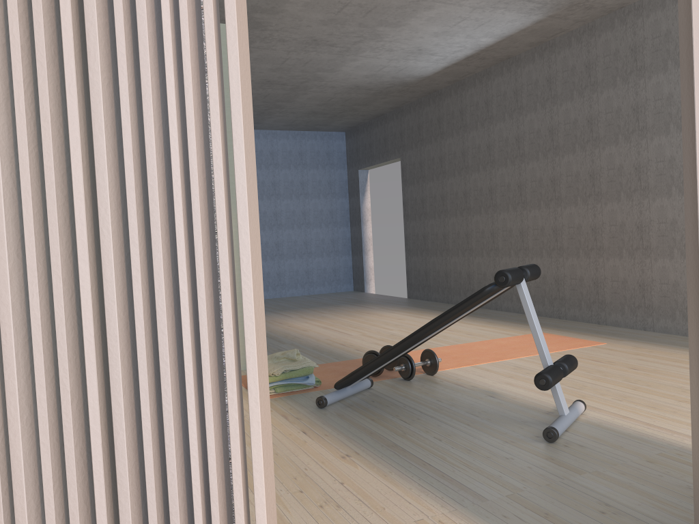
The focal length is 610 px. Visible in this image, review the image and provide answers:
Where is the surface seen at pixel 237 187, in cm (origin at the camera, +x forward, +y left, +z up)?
(84, 15, 10)

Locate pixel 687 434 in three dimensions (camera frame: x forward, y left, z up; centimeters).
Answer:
(262, -147, -75)

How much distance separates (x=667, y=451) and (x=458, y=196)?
534 cm

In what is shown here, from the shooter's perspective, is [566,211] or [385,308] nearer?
[566,211]

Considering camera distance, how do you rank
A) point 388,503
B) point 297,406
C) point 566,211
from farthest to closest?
1. point 566,211
2. point 297,406
3. point 388,503

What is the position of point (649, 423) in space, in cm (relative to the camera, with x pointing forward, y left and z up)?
(279, -138, -74)

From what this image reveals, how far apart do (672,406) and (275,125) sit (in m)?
7.69

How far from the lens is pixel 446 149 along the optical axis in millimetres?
7711

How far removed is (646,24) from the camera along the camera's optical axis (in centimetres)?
497

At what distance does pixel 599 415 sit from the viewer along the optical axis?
2.94 metres

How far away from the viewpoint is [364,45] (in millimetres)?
5809

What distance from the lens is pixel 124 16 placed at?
0.77 metres

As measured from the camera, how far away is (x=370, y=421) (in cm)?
305

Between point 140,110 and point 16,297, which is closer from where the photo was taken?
point 16,297

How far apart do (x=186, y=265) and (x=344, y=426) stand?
233 centimetres

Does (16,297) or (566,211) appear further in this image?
(566,211)

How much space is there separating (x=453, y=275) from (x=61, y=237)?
721 centimetres

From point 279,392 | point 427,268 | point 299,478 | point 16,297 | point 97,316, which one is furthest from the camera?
point 427,268

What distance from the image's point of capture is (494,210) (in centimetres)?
692

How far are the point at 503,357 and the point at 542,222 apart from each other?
231 centimetres

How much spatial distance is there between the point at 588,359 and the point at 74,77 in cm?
409

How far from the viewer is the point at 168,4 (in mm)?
791

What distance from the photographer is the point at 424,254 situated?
27.4 feet
